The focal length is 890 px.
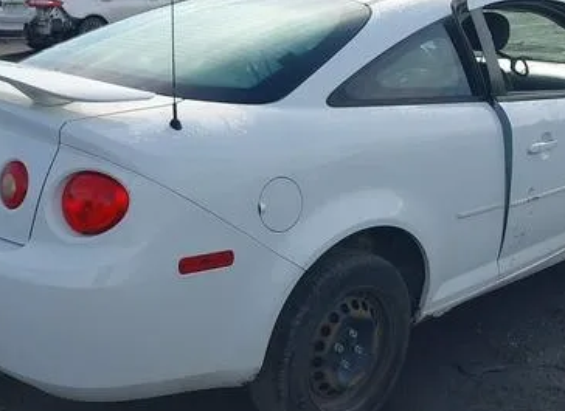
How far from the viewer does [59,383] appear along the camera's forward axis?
2.66 metres

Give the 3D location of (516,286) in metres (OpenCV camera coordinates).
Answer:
(1.23, 0.42, 4.70)

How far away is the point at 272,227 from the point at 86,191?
0.59 m

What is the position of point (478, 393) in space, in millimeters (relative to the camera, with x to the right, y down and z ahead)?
(795, 759, 3632)

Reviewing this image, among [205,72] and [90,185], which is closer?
[90,185]

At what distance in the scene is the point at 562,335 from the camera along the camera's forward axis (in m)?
4.13

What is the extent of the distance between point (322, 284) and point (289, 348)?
0.77 ft

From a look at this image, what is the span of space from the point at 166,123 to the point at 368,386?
1283mm

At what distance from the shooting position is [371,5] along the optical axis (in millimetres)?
3504

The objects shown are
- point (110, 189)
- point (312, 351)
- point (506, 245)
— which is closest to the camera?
point (110, 189)

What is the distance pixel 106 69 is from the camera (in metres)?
3.45

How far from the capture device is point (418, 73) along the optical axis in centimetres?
344

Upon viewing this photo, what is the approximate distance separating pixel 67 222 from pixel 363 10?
1.51 metres

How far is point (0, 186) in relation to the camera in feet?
9.21

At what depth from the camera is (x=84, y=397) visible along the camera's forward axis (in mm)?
2702

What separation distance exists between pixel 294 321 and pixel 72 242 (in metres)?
0.79

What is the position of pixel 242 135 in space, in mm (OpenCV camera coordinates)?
(-125, -221, 2807)

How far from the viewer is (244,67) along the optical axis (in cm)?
317

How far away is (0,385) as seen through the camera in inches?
145

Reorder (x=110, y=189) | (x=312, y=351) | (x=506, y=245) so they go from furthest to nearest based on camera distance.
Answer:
(x=506, y=245), (x=312, y=351), (x=110, y=189)

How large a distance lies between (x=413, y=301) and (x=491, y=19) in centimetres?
140

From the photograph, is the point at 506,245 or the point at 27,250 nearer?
the point at 27,250
